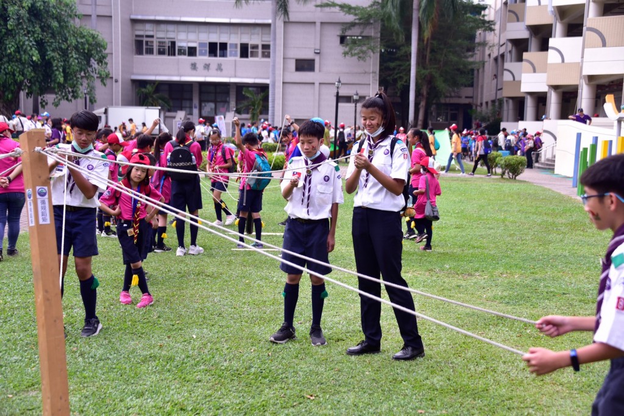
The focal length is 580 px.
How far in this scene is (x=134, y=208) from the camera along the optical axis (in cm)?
586

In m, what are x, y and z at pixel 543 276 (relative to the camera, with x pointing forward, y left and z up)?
(7.06, -2.83, -0.84)

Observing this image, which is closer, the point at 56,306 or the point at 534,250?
the point at 56,306

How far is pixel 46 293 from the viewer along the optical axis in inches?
118

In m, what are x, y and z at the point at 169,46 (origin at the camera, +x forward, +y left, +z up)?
(44.34, 10.94, 12.40)

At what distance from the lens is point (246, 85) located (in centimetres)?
4612

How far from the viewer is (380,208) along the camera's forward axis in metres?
4.31

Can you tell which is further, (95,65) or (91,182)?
(95,65)

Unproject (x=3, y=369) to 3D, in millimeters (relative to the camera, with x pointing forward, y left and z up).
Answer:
(4191, 2239, -1172)

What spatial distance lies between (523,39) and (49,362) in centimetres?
4579

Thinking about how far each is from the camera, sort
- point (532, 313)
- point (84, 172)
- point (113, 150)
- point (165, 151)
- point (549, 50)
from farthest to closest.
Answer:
point (549, 50) → point (165, 151) → point (113, 150) → point (532, 313) → point (84, 172)

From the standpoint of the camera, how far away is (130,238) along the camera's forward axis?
580cm

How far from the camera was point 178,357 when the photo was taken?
4.44m

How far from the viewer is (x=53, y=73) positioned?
97.5ft

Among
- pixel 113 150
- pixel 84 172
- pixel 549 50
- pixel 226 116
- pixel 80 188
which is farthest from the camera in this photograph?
pixel 226 116

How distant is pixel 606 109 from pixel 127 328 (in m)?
13.6

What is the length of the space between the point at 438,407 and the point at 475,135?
1155 inches

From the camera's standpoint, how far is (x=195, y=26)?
44312 millimetres

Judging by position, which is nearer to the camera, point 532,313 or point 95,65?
point 532,313

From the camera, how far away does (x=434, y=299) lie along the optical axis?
6191mm

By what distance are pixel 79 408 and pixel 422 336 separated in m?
2.78

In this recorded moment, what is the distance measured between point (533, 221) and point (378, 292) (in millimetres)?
7851

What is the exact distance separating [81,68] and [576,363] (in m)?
32.8
